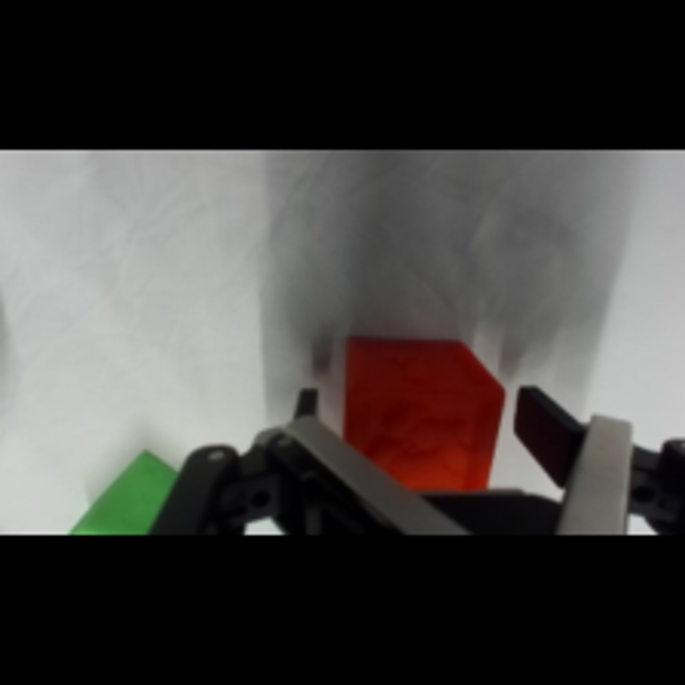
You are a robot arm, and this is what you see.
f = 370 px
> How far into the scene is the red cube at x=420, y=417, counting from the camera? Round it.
0.12 meters
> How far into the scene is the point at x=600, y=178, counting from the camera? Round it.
0.14 meters
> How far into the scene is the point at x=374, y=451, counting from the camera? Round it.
0.13 meters
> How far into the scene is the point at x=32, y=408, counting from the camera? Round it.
0.18 meters
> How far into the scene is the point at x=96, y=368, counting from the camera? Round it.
0.17 meters
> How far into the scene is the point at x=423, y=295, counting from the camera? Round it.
0.16 meters
